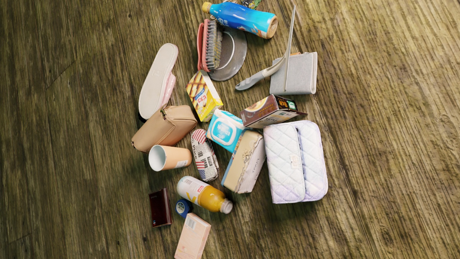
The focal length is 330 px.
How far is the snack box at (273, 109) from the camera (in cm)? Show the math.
Edges: (242, 120), (295, 102)
True span ≈ 14.0 cm
Apparent span = sqrt((295 - 242)^2 + (120 - 102)^2) = 56 px
Depth = focal length * true span / apparent span = 330 * 14.0 / 56 = 82.5 cm
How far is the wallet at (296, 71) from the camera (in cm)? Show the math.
Edges: (270, 77), (316, 77)
True span ≈ 11.7 cm
Apparent span = 316 - 270 = 46 px
Depth = focal length * true span / apparent span = 330 * 11.7 / 46 = 83.9 cm
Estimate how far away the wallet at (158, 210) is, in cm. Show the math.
Edges: (157, 190), (162, 226)
True span ≈ 12.1 cm
Apparent span = sqrt((162 - 157)^2 + (226 - 190)^2) = 36 px
Depth = focal length * true span / apparent span = 330 * 12.1 / 36 = 110.9 cm
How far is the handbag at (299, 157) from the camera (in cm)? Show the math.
Edges: (290, 122), (301, 201)
True span ≈ 19.2 cm
Apparent span = sqrt((301 - 290)^2 + (201 - 122)^2) = 80 px
Depth = focal length * true span / apparent span = 330 * 19.2 / 80 = 79.2 cm
